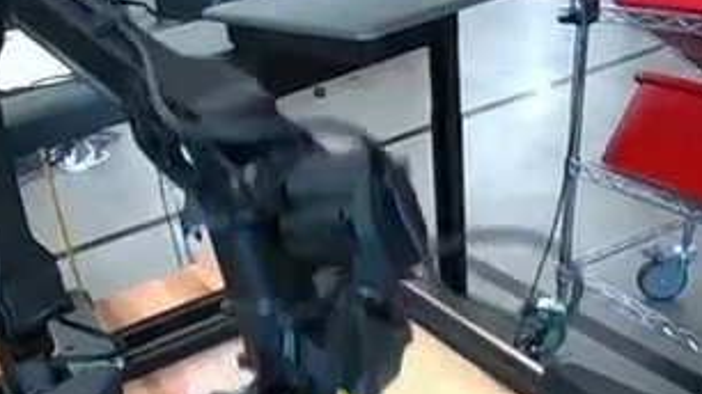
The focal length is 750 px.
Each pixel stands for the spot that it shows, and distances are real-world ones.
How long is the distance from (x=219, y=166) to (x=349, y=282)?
10.2 centimetres

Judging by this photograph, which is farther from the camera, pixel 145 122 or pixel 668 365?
pixel 668 365

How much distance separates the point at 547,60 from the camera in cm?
387.5

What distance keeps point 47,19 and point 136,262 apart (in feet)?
7.22

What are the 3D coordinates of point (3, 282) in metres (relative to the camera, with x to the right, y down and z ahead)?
(-0.309, 0.076, 0.627)

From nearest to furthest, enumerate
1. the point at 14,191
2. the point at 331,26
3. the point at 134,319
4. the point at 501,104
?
1. the point at 14,191
2. the point at 134,319
3. the point at 331,26
4. the point at 501,104

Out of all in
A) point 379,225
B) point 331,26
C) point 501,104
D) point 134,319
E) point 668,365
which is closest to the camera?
point 379,225

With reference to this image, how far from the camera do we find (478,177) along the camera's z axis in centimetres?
288.2

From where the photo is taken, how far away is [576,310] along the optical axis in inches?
77.19

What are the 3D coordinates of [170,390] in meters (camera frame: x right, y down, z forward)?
(-0.175, 0.188, 0.694)

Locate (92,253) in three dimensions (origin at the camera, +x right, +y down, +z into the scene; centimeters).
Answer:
(-96.6, 20.8, 268.4)

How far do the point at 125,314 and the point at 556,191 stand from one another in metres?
2.12

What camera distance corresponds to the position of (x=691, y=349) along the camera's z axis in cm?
170.8

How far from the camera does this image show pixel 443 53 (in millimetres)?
1679

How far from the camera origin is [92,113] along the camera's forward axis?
0.96 metres

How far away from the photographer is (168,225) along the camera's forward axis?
281.3 cm

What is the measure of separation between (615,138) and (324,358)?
135.1 cm

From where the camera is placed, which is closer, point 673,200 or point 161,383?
point 161,383

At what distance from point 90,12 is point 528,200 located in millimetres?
2320

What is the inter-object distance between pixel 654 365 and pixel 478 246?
0.73 meters

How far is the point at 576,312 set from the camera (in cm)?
196.0

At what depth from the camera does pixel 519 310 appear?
6.283ft

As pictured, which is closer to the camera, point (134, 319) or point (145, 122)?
point (145, 122)
